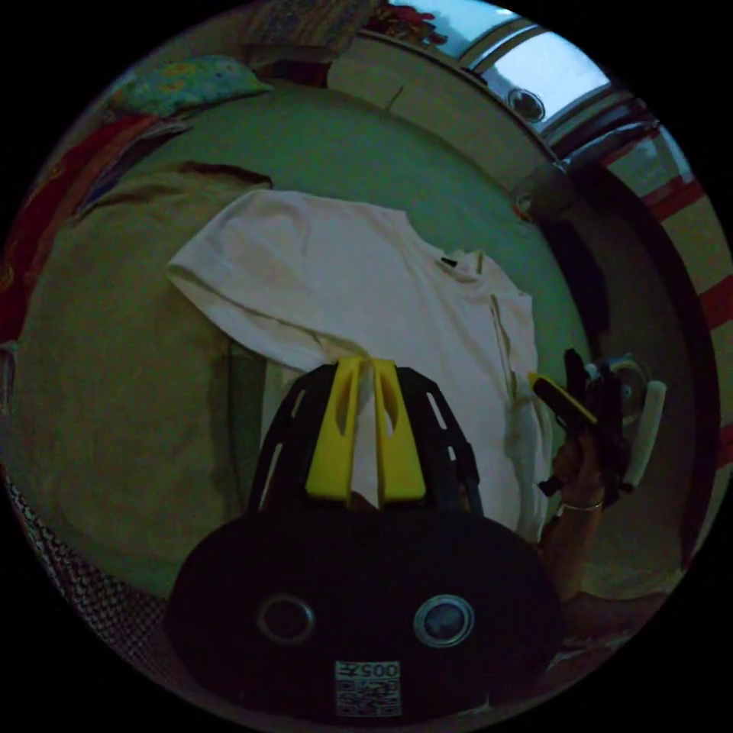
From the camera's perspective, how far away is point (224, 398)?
22.0 cm

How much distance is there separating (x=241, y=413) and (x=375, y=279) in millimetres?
315

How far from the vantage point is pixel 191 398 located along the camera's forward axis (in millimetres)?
194

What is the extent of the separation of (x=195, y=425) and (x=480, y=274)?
2.310ft

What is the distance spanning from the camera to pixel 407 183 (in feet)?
1.734

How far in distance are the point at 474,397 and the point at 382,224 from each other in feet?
1.419

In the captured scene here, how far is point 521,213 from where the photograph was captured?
1.199 meters

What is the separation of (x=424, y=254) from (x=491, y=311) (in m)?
0.258

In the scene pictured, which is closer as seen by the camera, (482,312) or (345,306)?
(345,306)

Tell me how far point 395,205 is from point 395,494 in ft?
2.074

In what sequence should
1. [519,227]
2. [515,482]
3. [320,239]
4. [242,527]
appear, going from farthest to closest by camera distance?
[519,227]
[515,482]
[320,239]
[242,527]

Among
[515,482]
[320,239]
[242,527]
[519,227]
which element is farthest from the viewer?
[519,227]

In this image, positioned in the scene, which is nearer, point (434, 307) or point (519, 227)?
point (434, 307)

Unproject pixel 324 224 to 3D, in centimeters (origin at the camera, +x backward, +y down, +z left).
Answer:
(-34.3, -27.9, 8.8)

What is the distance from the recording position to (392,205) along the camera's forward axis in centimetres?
46.2

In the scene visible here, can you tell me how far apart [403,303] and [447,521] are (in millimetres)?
394

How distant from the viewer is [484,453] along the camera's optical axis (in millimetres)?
430

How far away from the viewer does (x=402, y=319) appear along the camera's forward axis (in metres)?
0.392

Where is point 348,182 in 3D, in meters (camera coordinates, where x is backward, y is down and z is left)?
(-0.419, -0.485, 0.059)

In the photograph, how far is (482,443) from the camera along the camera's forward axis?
0.432 m

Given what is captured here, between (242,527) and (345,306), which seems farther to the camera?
(345,306)

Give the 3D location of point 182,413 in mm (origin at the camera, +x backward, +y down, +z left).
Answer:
(-186, 46, 216)

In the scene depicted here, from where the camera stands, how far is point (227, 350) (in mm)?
225
